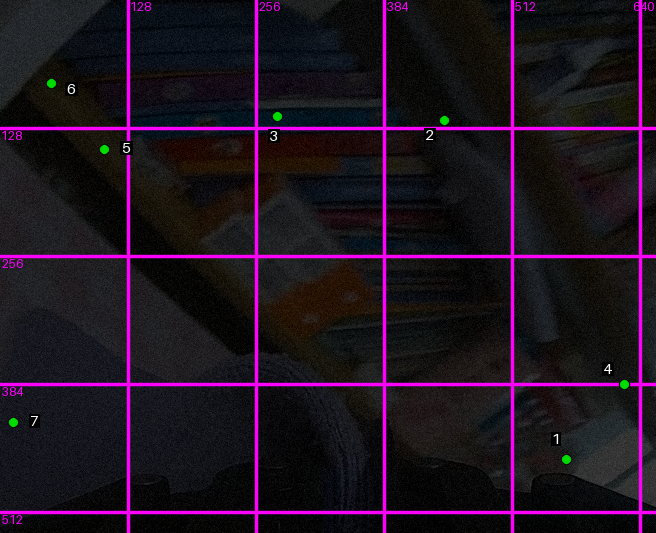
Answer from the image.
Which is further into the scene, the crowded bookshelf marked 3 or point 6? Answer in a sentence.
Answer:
The crowded bookshelf marked 3 sits farther back.
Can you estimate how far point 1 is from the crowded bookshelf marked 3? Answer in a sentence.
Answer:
It's about 66.7cm.
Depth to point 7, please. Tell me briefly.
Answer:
Looks like 21.9cm.
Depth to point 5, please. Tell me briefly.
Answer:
Somewhere near 40.6cm.
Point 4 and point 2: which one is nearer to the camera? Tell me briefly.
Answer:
Point 2, by the look of it.
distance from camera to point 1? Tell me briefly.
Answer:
81.6cm.
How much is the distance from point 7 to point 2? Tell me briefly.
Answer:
Best guess: 49.4cm.
